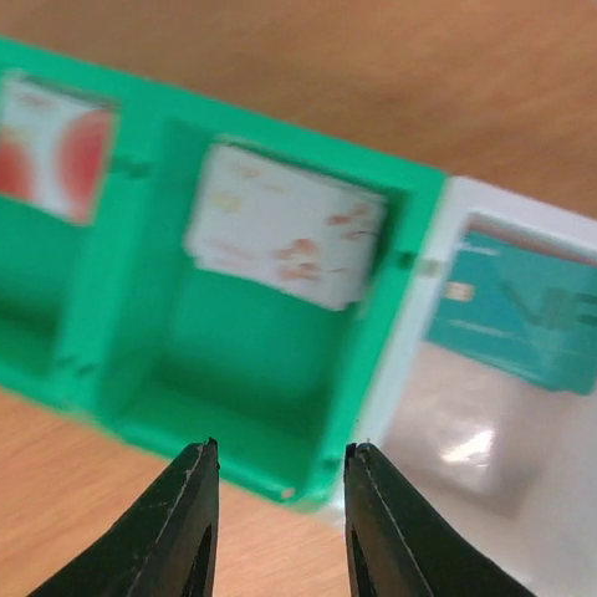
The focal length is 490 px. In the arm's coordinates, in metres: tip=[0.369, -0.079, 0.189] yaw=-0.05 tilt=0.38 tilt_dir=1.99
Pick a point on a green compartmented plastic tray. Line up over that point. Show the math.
Green compartmented plastic tray: at (97, 320)
Going straight down, the gripper lands at: (338, 320)
Error right in the image: about -0.097 m
Error up in the image: about 0.010 m
Image right, in the arm's axes = (cos(yaw), sin(yaw)) = (cos(-0.05), sin(-0.05)) = (0.999, -0.050)
Image up, in the arm's axes = (-sin(yaw), cos(yaw)) = (0.050, 0.999)
Move = error right * image right + error up * image up = -0.097 * (0.999, -0.050) + 0.010 * (0.050, 0.999) = (-0.096, 0.015) m
Target = tip + move = (0.369, -0.079) + (-0.096, 0.015) = (0.273, -0.064) m
Distance to move = sqrt((-0.096)^2 + 0.015^2) = 0.097 m
Already lined up (within 0.02 m)? 0.097 >= 0.02, so no
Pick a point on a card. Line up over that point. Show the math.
Card: at (50, 136)
Going straight down, the gripper lands at: (338, 320)
Error right in the image: about -0.150 m
Error up in the image: about 0.098 m
Image right, in the arm's axes = (cos(yaw), sin(yaw)) = (cos(-0.05), sin(-0.05)) = (0.999, -0.050)
Image up, in the arm's axes = (-sin(yaw), cos(yaw)) = (0.050, 0.999)
Move = error right * image right + error up * image up = -0.150 * (0.999, -0.050) + 0.098 * (0.050, 0.999) = (-0.145, 0.105) m
Target = tip + move = (0.369, -0.079) + (-0.145, 0.105) = (0.224, 0.026) m
Distance to move = sqrt((-0.145)^2 + 0.105^2) = 0.179 m
Already lined up (within 0.02 m)? 0.179 >= 0.02, so no
